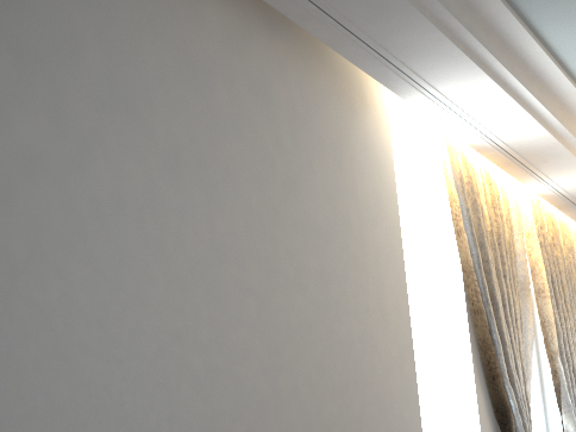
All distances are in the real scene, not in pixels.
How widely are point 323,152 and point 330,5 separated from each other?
112 centimetres

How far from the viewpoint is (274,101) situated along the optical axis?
21.8 ft

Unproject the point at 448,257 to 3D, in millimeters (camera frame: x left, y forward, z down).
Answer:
(-1420, 9433, 374)

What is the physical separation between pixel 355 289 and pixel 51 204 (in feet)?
10.3

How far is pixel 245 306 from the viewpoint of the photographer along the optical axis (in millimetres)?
5826

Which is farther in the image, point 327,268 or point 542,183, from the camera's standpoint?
point 542,183

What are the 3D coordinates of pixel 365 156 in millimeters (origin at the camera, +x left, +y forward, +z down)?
(-571, 7830, -434)

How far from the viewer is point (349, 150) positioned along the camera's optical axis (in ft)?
24.8

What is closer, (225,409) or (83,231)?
(83,231)

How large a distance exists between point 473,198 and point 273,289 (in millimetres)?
3920

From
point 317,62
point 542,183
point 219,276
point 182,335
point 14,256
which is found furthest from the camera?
point 542,183

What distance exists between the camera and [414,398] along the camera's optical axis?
25.6ft

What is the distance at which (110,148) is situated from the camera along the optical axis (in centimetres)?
497

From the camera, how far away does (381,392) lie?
23.9 feet

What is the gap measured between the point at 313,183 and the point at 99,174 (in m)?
2.32

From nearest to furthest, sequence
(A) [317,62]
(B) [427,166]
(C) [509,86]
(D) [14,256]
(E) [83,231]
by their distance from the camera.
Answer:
1. (D) [14,256]
2. (E) [83,231]
3. (A) [317,62]
4. (C) [509,86]
5. (B) [427,166]

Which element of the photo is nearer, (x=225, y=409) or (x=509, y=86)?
(x=225, y=409)

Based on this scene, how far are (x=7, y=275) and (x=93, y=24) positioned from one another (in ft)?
4.77

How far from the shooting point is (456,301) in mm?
9322

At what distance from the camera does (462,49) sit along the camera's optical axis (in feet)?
24.0

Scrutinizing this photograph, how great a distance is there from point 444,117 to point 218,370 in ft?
12.8

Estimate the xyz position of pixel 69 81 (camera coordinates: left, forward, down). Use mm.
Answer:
(990, 4787, -608)

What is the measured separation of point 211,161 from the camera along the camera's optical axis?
5793mm
